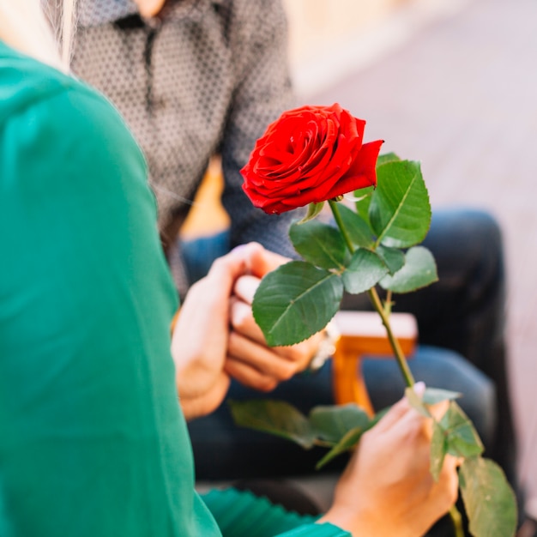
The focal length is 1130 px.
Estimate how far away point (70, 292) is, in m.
0.590
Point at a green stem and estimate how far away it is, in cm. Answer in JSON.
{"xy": [393, 341], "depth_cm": 77.3}
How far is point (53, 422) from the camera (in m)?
0.596
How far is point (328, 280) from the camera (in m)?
0.721
